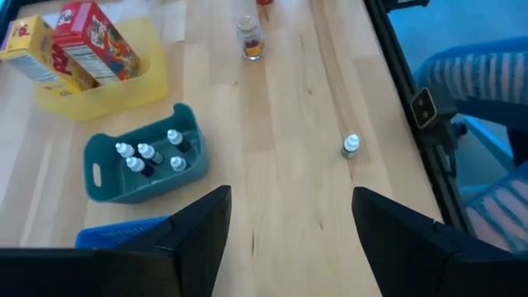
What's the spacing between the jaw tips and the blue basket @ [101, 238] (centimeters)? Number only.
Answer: 31.0
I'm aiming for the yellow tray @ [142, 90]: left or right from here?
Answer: left
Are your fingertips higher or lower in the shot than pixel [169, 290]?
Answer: higher
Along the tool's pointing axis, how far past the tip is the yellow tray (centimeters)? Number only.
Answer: 31.8
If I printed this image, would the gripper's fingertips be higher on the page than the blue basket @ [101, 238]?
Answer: yes
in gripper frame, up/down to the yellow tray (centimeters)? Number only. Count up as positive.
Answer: 0.4
